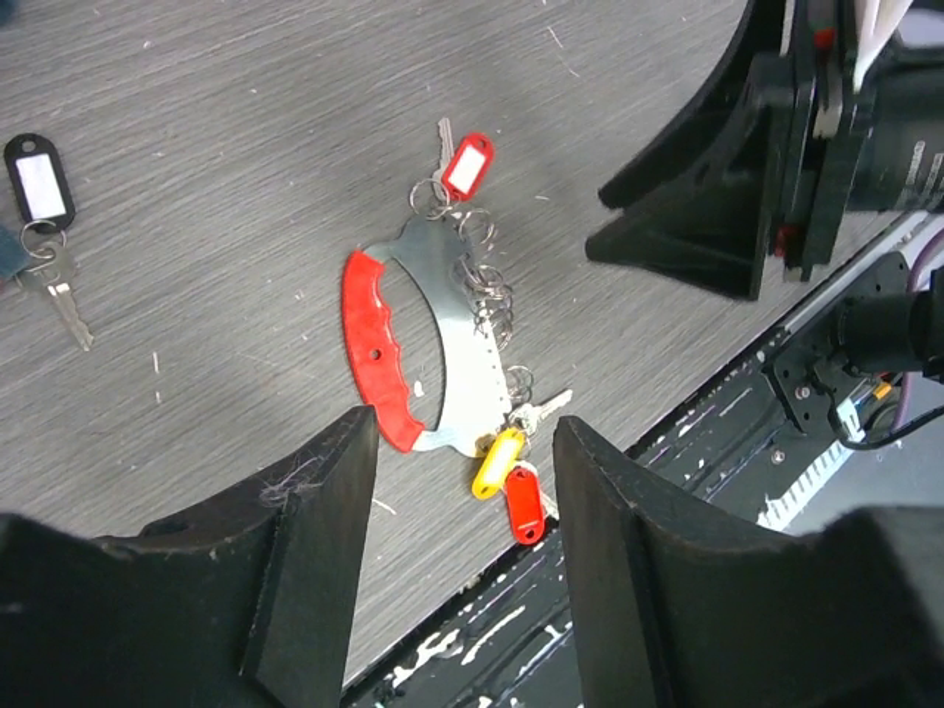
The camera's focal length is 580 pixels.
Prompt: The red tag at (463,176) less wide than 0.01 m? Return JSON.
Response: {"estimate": false}

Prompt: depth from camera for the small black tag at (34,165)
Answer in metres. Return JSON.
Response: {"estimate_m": 0.267}

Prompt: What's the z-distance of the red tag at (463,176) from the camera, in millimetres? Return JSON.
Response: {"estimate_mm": 356}

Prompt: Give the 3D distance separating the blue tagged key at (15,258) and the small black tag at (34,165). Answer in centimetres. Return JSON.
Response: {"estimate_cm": 5.1}

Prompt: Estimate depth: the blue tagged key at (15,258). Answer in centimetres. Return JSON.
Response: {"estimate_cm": 24.7}

